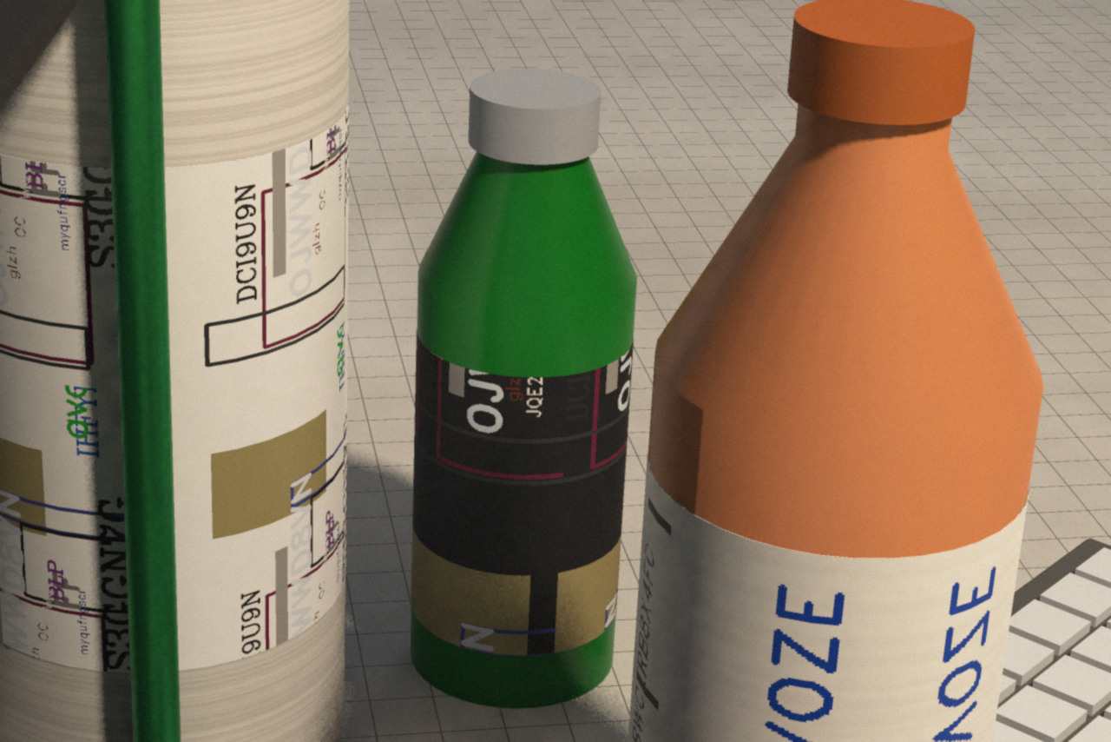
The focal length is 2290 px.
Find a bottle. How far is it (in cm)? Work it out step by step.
Pixel: (522, 406)
Edge pixels: (515, 708), (533, 69)
Apparent span = √((533 - 515)² + (708 - 69)²) = 639 px
Real span ≈ 15.5 cm
Distance = focal length × real span / apparent span = 2290 × 15.5 / 639 = 55.5 cm
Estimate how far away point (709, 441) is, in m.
0.39
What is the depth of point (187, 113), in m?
0.45
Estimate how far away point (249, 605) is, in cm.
49.7
